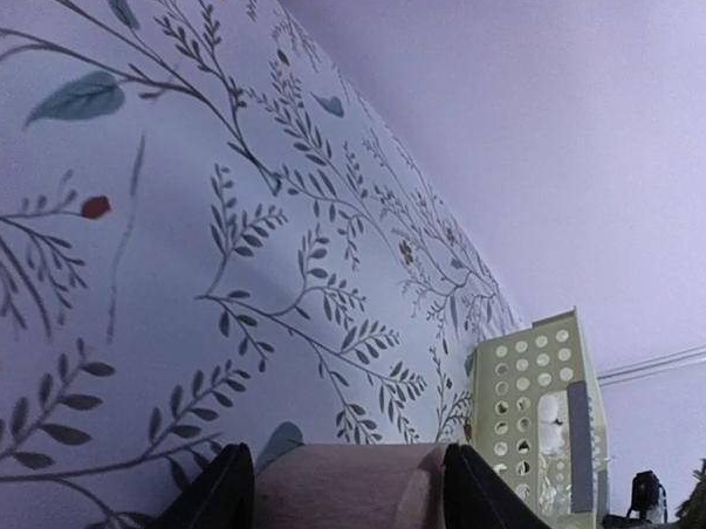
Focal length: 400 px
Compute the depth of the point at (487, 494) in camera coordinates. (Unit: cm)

6.8 centimeters, roughly.

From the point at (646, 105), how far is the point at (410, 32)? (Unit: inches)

Looks like 7.7 inches.

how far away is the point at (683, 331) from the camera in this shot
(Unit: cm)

60.2 centimeters.

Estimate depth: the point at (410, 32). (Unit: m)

The camera is 0.221 meters from the point at (410, 32).

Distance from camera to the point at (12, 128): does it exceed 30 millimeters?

yes

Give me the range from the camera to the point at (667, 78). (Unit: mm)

Looks like 213 millimeters.

